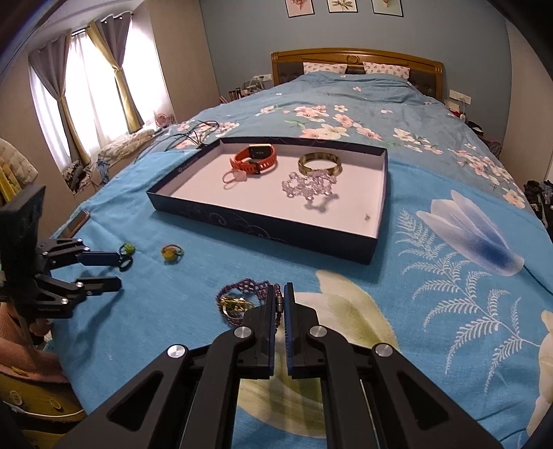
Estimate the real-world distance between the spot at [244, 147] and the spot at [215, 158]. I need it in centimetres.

approx 7.8 cm

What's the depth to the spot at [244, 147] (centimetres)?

That's 32.3 cm.

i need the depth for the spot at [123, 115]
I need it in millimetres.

That's 1686 mm.

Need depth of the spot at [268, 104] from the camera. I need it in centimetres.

Close to 89.3 cm.

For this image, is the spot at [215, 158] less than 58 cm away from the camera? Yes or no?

Yes.

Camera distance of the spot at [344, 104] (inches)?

31.8 in, roughly.

